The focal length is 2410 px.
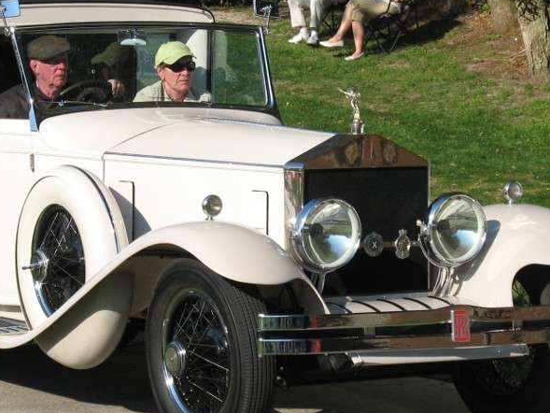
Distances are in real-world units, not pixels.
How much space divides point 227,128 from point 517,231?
1.50 m

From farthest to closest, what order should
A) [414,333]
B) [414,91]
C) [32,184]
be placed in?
[414,91], [32,184], [414,333]

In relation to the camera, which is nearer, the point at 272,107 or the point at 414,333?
the point at 414,333

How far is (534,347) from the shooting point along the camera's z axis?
1127 cm

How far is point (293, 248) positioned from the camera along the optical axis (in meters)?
10.2

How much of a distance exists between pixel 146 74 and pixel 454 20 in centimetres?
2274

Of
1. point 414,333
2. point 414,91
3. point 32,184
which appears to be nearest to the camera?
point 414,333

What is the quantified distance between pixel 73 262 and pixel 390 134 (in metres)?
14.6

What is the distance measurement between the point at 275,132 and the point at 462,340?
1.80 m

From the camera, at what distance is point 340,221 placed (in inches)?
400

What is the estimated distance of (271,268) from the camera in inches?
376

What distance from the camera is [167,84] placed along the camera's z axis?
1246 cm

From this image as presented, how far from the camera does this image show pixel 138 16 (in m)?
12.7

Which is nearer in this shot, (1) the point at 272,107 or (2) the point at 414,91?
(1) the point at 272,107

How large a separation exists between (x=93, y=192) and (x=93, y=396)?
5.89 feet

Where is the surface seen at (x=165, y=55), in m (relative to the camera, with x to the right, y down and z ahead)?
(-0.56, -0.78, 12.39)

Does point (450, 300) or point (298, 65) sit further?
point (298, 65)

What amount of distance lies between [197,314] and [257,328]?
665 mm

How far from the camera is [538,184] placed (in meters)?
22.1

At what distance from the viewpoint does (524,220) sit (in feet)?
36.5

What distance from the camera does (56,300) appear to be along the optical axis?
1140cm

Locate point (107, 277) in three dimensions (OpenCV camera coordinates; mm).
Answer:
(-743, 314, 10725)

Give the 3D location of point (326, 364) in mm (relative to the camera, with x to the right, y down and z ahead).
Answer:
(214, 659, 10063)
